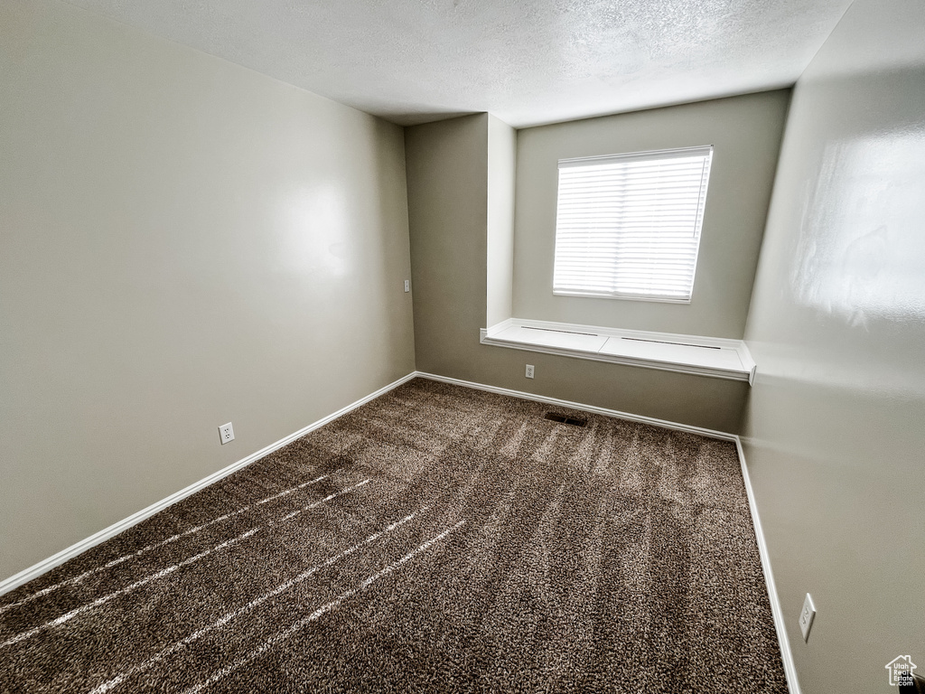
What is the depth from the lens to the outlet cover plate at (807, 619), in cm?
116.1
